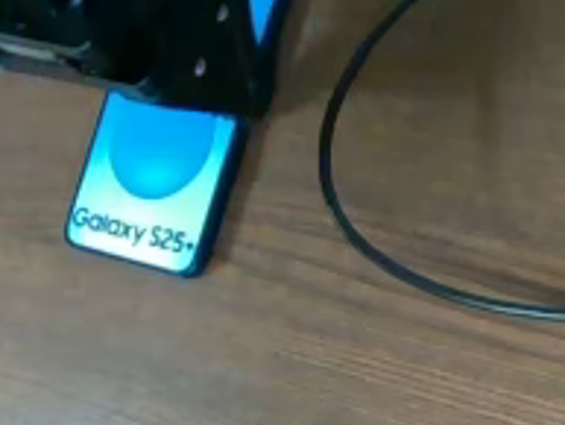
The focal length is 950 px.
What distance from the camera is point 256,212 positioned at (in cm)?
40.1

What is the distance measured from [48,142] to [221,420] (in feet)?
0.542

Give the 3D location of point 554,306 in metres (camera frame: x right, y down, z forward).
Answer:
(0.096, 0.033, 0.325)

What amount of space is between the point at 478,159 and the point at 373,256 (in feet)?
0.177

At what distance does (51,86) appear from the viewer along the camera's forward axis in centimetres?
48.0

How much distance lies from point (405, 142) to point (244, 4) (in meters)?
0.078

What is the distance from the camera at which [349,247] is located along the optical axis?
37.4 centimetres

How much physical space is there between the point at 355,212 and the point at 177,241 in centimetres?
7.7

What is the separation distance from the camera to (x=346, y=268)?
1.222 feet

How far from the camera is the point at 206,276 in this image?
1.329 feet

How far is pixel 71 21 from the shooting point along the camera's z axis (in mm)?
333

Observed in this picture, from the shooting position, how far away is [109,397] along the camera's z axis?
1.361 ft

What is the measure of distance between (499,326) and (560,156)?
0.066 meters

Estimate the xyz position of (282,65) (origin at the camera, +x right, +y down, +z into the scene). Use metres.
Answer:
(0.002, -0.060, 0.414)

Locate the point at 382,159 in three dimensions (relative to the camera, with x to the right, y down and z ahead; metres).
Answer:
(0.040, -0.020, 0.377)

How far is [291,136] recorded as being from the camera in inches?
15.86

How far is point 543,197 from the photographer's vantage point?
33.9 centimetres
